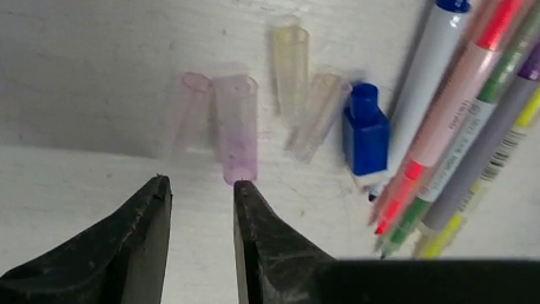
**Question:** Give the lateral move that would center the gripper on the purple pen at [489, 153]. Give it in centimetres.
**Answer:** It comes to 10.6 centimetres right.

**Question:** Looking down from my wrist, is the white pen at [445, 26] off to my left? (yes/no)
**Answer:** No.

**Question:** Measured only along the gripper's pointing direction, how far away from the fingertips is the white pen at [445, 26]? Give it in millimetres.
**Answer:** Around 29 millimetres forward.

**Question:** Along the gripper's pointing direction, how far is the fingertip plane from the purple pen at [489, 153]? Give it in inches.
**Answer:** Approx. 0.9 inches.

